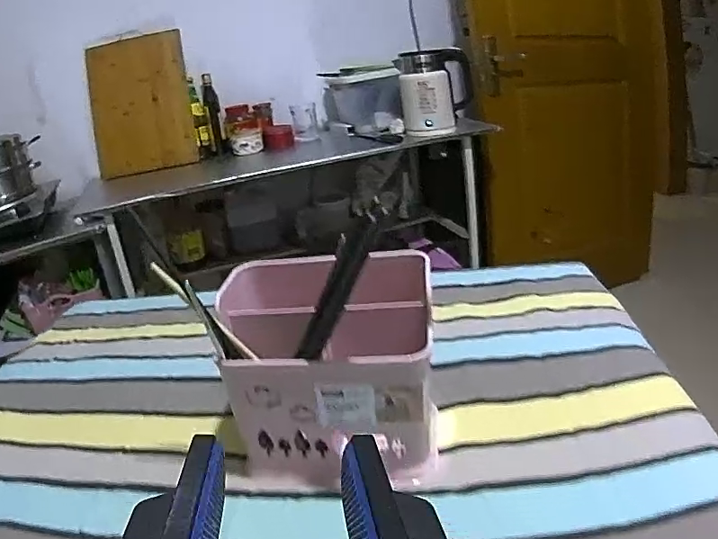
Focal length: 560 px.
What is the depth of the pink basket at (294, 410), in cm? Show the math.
Real size ~ 13.9 cm
Edge pixels: (223, 377), (430, 364)
Size in pixels = sqrt((430 - 223)**2 + (377 - 364)**2) = 207 px
Depth = focal length * real size / size in pixels = 560 * 13.9 / 207 = 37.6 cm
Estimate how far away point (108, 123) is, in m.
1.63
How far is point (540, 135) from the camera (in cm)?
159.7
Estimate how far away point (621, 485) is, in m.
0.32
